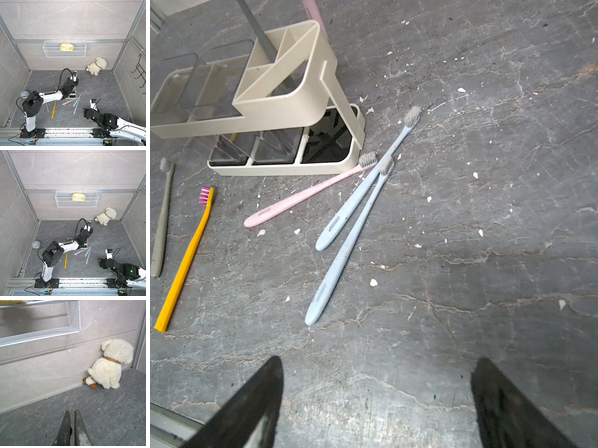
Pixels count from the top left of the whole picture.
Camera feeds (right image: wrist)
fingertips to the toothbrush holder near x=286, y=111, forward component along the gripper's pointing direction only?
167 mm.
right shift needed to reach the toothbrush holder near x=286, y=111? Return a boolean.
False
